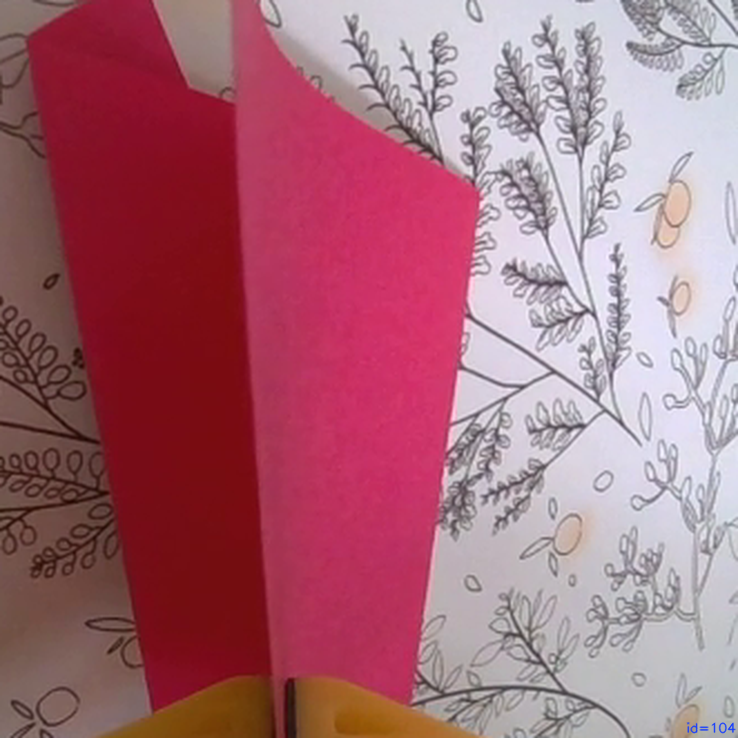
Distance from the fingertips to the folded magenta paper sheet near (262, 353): 5cm.
